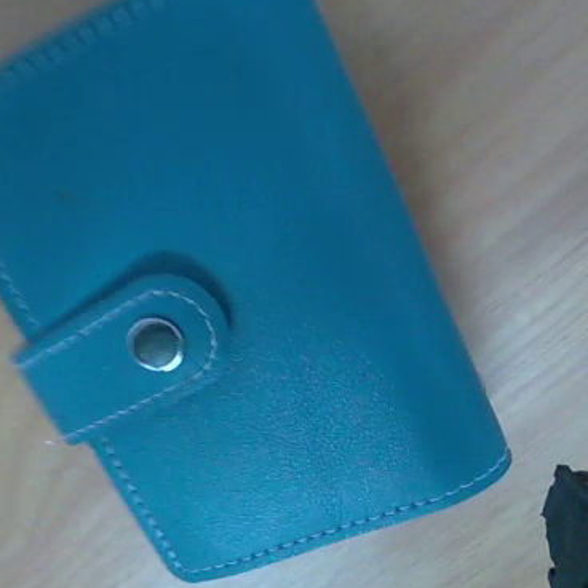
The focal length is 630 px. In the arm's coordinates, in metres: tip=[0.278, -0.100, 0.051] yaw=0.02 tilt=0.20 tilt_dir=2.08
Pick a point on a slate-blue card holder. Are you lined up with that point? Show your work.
Slate-blue card holder: pixel (171, 163)
Spot straight below the gripper: (265, 446)
Error right in the picture ≈ -0.015 m
Error up in the picture ≈ 0.050 m
Picture right, in the arm's axes = (cos(yaw), sin(yaw)) = (cos(0.02), sin(0.02)) = (1.000, 0.020)
Picture up, in the arm's axes = (-sin(yaw), cos(yaw)) = (-0.020, 1.000)
Move = error right · picture right + error up · picture up = -0.015 · (1.000, 0.020) + 0.050 · (-0.020, 1.000) = (-0.016, 0.050) m
Goal = tip + move = (0.278, -0.100) + (-0.016, 0.050) = (0.262, -0.050) m
Distance to move = √((-0.016)² + 0.050²) = 0.052 m
Lined up (within 0.02 m)? 0.052 ≥ 0.02, so no
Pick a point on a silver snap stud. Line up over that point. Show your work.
Silver snap stud: pixel (154, 339)
Spot straight below the gripper: (265, 446)
Error right in the picture ≈ -0.019 m
Error up in the picture ≈ 0.021 m
Picture right, in the arm's axes = (cos(yaw), sin(yaw)) = (cos(0.02), sin(0.02)) = (1.000, 0.020)
Picture up, in the arm's axes = (-sin(yaw), cos(yaw)) = (-0.020, 1.000)
Move = error right · picture right + error up · picture up = -0.019 · (1.000, 0.020) + 0.021 · (-0.020, 1.000) = (-0.019, 0.021) m
Goal = tip + move = (0.278, -0.100) + (-0.019, 0.021) = (0.259, -0.079) m
Distance to move = √((-0.019)² + 0.021²) = 0.028 m
Lined up to begin with (within 0.02 m)? 0.028 ≥ 0.02, so no
